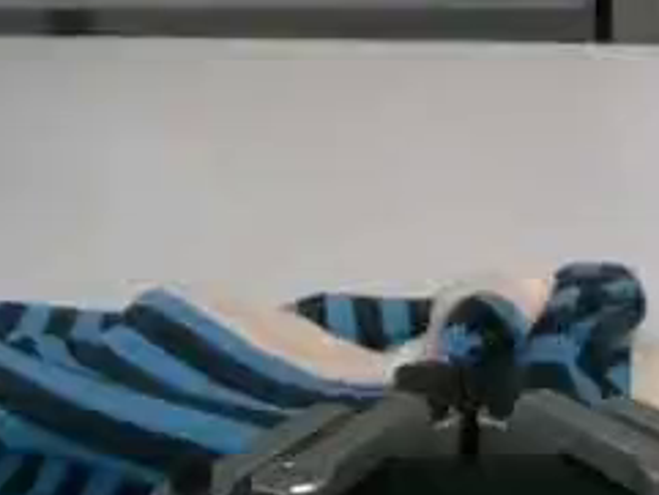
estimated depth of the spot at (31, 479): 25 cm
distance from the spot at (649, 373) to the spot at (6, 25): 138 cm
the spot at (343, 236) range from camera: 35 cm
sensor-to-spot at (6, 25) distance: 144 cm
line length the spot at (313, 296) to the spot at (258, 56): 31 cm
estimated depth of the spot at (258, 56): 57 cm
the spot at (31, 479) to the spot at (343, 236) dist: 15 cm
